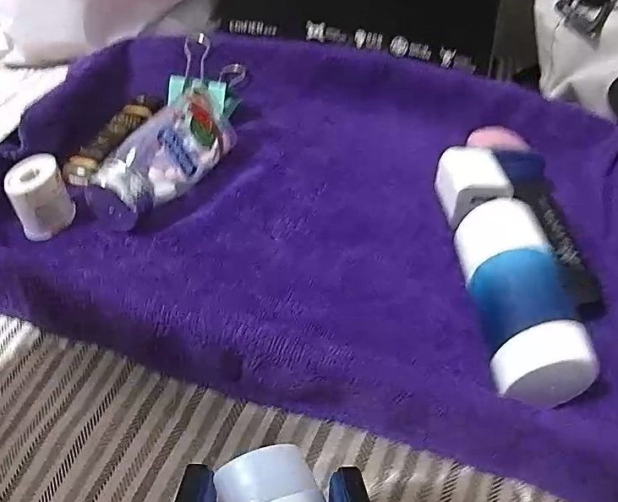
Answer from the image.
<question>need distance point x=386, y=437 to point x=46, y=147
[millimeters] Leave out the unit.</question>
<answer>236</answer>
<question>How far away does point x=46, y=146 sit from the point where this was shot in millimeters? Leave out the unit.</question>
<answer>264</answer>
<question>i need the depth for point x=166, y=79
[millimeters] Leave out the unit.</question>
<answer>327</answer>
<question>How far is point x=46, y=146 away from point x=370, y=269 in millimeters? Leave out the unit.</question>
<answer>192</answer>
